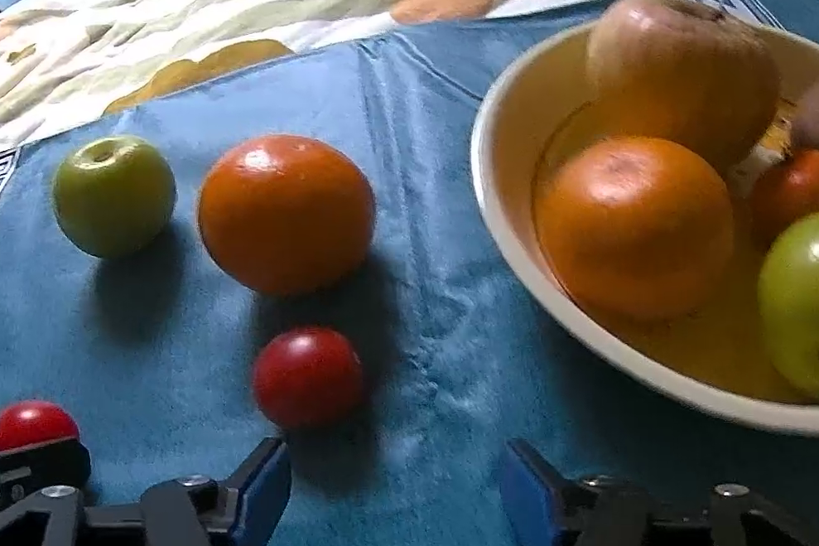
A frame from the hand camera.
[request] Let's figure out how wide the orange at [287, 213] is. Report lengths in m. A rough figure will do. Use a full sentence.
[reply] The orange at [287, 213] measures 0.06 meters across.
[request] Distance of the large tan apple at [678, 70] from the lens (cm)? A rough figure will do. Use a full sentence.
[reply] The large tan apple at [678, 70] sits 17 centimeters from the camera.
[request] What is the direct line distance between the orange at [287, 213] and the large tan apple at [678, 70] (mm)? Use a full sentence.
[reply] The estimated distance from the large tan apple at [678, 70] to the orange at [287, 213] is 133 millimeters.
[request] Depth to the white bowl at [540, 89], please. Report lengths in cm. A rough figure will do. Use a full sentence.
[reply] In this image, the depth of the white bowl at [540, 89] is roughly 23 centimeters.
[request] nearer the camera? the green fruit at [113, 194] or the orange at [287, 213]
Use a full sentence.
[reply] Comparing how far the green fruit at [113, 194] and the orange at [287, 213] are from the camera, the nearer is the orange.
